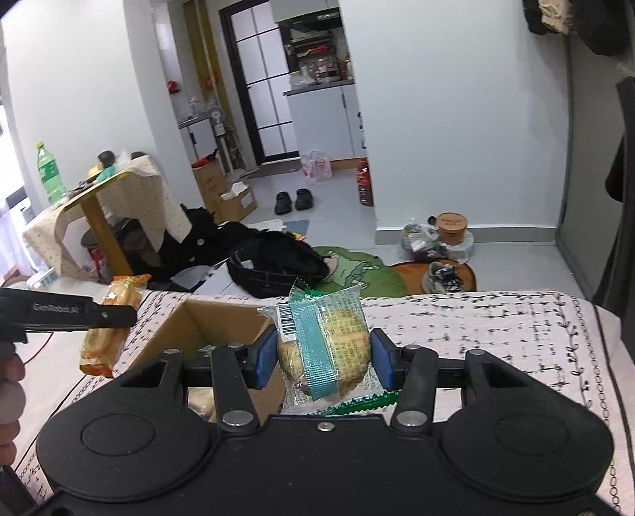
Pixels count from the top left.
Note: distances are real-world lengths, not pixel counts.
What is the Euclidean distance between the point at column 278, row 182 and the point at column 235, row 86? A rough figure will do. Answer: 52 inches
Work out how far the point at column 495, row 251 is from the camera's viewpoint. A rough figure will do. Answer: Its depth is about 47 inches.
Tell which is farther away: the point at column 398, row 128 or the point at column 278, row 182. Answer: The point at column 278, row 182 is the farther one.
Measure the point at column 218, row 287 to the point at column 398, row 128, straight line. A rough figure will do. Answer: ~38 inches
